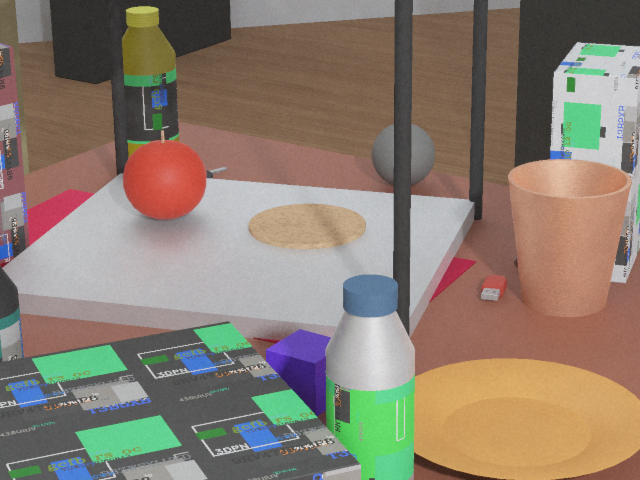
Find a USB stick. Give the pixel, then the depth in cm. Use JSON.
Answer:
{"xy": [493, 287], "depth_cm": 116.0}

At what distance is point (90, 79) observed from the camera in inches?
158.04

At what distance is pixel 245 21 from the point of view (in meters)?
4.584

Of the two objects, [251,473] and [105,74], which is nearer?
[251,473]

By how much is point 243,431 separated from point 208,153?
665 millimetres

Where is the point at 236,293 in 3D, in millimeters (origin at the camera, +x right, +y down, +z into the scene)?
(-60, 39, 1134)

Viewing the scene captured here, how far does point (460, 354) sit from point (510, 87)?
9.623 ft

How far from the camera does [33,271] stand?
1.178 m

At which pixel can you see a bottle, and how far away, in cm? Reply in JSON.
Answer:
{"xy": [148, 80], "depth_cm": 145.5}

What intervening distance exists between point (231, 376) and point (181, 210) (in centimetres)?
35.5

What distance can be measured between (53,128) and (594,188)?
263.9cm

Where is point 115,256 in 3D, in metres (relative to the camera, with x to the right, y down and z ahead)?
(-0.157, 0.013, 1.205)

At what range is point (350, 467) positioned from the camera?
2.712 ft

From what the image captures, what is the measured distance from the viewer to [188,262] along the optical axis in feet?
3.910

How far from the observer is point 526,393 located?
100.1cm

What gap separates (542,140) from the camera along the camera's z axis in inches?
109.97

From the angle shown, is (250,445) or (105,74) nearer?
(250,445)

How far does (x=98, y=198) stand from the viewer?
1.331m

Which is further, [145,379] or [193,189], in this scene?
[193,189]
